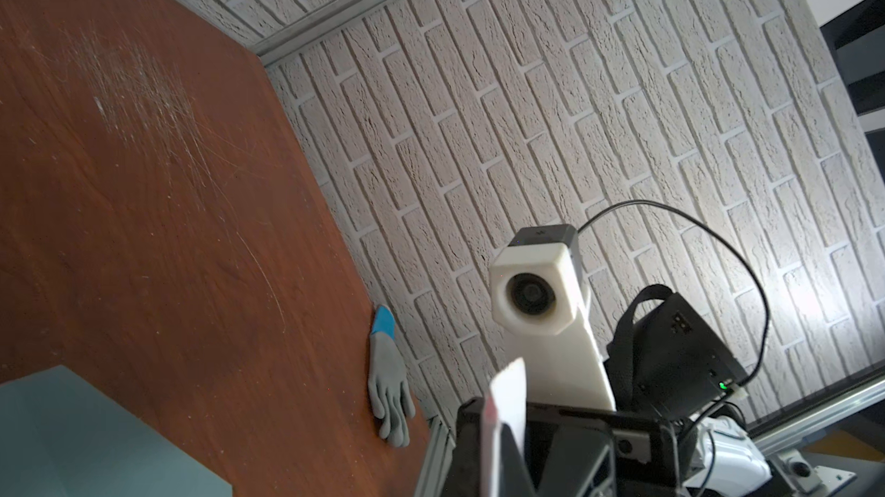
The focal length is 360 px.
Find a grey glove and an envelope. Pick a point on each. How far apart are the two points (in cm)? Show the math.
Grey glove: pixel (390, 388), depth ≈ 54.9 cm
Envelope: pixel (64, 455), depth ≈ 19.6 cm
Gap in the image plane ≈ 13.6 cm
Depth gap = 54.9 − 19.6 = 35.3 cm
Total distance = √(gap in the image plane² + depth gap²) = √(13.6² + 35.3²) = 37.8 cm
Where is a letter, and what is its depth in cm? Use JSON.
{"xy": [505, 411], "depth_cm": 9.1}
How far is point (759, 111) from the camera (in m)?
0.668
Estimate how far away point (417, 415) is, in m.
0.637
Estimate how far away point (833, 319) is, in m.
0.691
